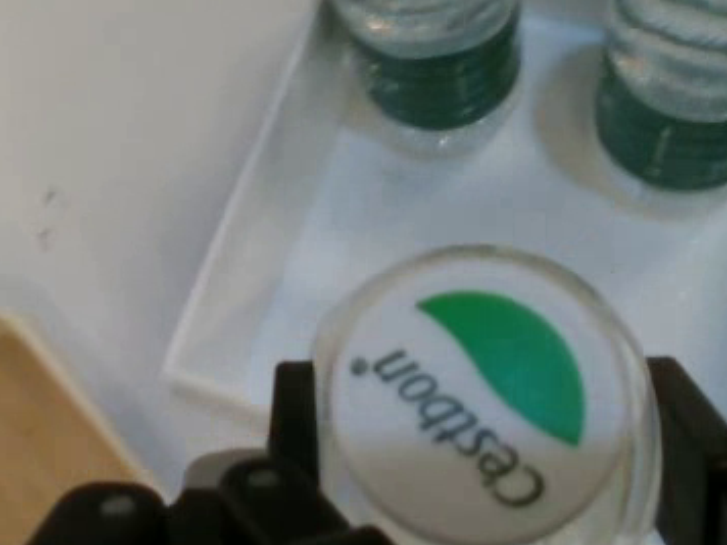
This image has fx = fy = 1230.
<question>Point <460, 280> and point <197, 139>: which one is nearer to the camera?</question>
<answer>point <460, 280></answer>
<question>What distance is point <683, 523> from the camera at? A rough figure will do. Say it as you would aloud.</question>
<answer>seventeen centimetres</answer>
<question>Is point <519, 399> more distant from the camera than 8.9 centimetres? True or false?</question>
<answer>true</answer>
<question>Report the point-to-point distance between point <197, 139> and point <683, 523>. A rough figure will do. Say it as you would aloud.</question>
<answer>thirty-eight centimetres</answer>
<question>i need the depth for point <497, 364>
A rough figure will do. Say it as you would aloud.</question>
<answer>seventeen centimetres</answer>
